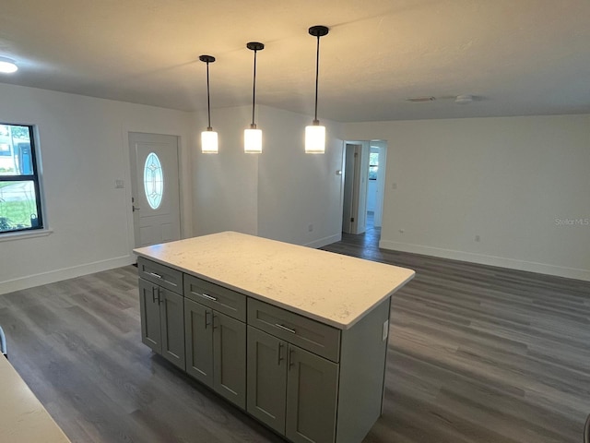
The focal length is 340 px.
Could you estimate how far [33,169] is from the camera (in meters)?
4.15

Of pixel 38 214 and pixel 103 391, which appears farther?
pixel 38 214

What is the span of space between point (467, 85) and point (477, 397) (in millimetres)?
2760

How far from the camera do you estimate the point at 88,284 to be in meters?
4.31

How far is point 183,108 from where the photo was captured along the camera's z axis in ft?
17.3

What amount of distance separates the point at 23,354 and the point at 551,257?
6.57 metres

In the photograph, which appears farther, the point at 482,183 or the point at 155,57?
the point at 482,183

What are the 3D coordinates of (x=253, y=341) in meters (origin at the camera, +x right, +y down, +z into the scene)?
(-0.24, 0.69, 1.94)

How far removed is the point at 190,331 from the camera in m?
2.34

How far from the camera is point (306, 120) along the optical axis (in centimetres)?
563

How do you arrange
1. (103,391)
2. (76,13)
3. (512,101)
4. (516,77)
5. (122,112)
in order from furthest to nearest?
(122,112)
(512,101)
(516,77)
(103,391)
(76,13)

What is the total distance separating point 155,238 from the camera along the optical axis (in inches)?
217

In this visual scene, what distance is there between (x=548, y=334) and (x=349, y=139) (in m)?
4.53

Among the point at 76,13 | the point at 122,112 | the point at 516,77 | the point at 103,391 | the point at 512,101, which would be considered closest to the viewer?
the point at 76,13

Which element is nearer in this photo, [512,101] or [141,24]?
[141,24]

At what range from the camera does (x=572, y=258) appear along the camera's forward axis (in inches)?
196

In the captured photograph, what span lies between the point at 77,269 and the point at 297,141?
368cm

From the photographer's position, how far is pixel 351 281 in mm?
2066

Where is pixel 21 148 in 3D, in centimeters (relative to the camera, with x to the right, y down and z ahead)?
(-328, -88, 405)

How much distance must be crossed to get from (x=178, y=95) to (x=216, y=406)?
11.5 ft

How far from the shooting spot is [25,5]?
181cm

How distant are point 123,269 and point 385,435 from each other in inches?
166

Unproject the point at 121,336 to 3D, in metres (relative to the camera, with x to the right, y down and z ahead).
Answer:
(-1.59, 1.05, 3.09)
